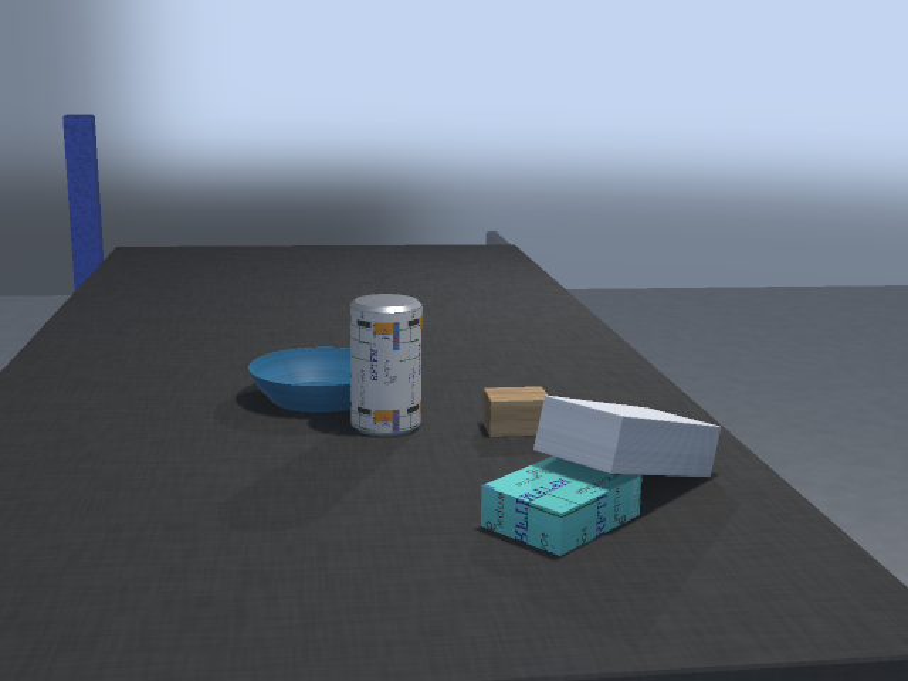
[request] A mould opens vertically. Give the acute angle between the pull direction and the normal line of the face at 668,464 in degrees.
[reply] 90
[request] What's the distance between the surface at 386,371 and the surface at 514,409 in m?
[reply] 0.12
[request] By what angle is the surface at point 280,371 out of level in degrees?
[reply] 54
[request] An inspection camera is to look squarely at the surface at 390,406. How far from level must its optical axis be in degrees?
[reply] 0
